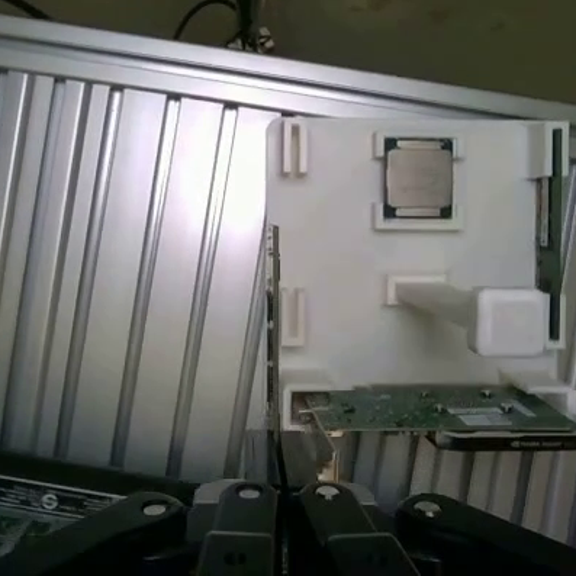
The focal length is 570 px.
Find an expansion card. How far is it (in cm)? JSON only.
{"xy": [453, 415], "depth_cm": 32.9}
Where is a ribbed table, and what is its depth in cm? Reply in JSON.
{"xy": [106, 257], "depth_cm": 39.1}
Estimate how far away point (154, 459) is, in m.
0.391
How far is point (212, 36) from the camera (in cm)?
124.3
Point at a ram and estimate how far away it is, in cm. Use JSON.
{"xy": [554, 214], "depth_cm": 36.4}
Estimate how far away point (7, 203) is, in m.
0.393
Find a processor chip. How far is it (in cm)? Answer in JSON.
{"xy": [420, 177], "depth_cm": 36.9}
